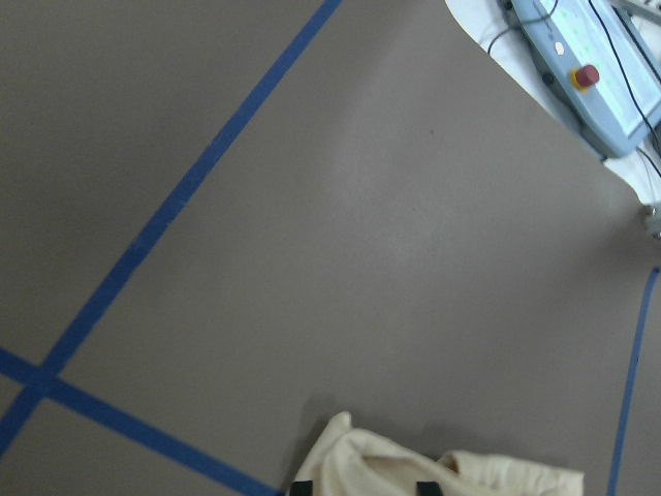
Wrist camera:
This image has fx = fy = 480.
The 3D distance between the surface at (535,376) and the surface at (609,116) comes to 435 millimeters.
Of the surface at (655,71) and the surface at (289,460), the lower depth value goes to the surface at (289,460).
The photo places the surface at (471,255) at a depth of 369 millimeters.
